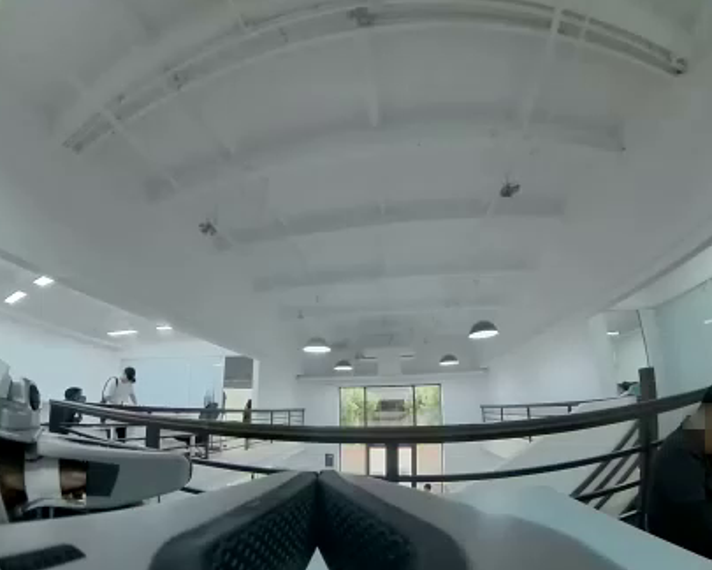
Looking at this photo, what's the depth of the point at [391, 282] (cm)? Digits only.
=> 541
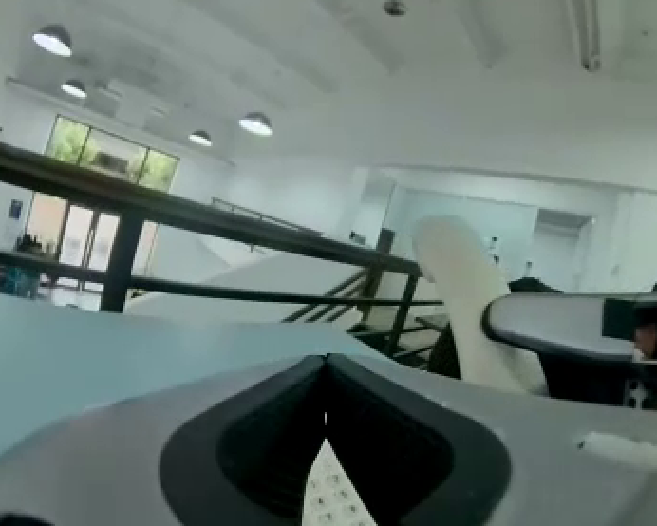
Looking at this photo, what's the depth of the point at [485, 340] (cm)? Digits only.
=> 16
